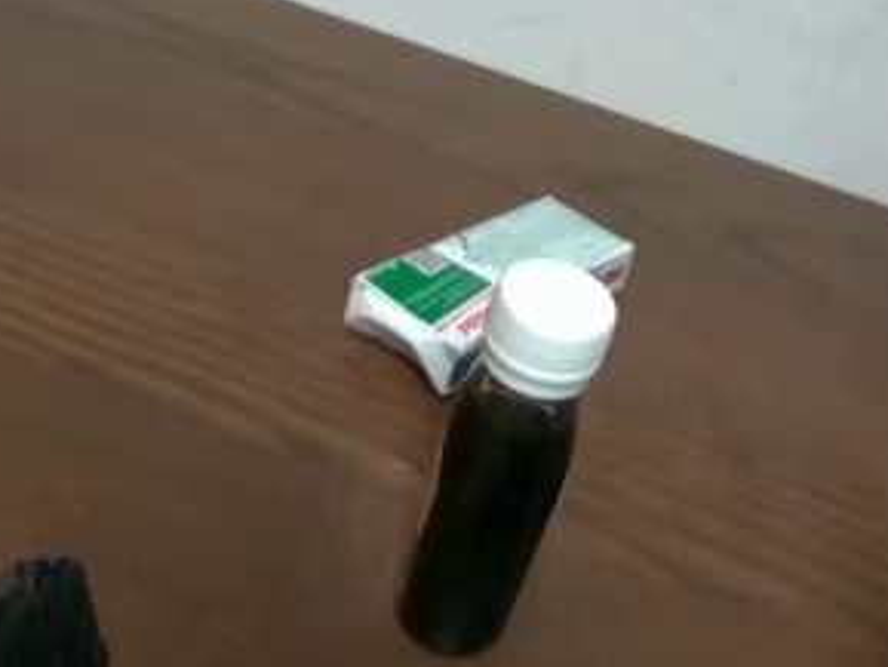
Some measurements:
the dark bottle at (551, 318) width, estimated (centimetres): 3.2
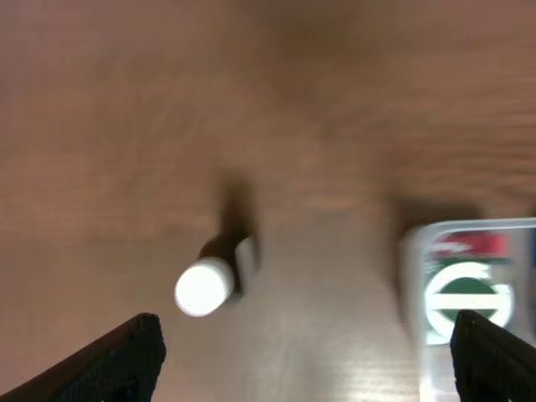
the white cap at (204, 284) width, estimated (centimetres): 3.9
